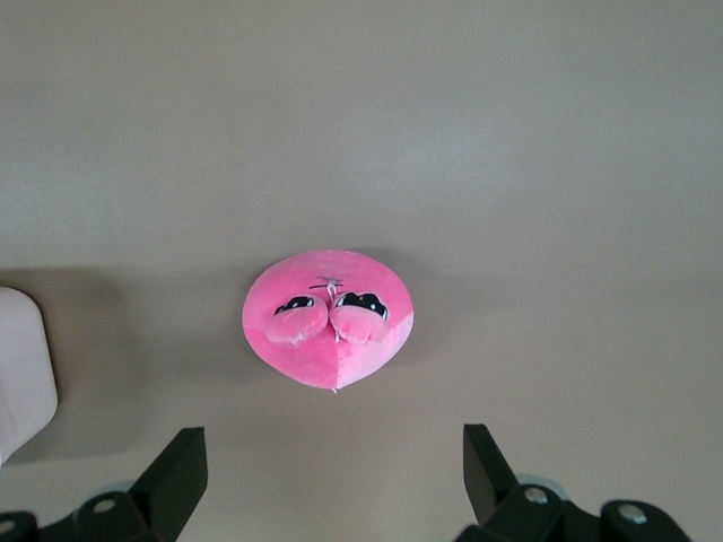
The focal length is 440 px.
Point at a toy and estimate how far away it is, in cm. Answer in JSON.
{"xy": [328, 313], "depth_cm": 39.8}
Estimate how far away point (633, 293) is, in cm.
56.3
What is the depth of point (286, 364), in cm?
44.6
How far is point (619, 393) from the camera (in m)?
0.585
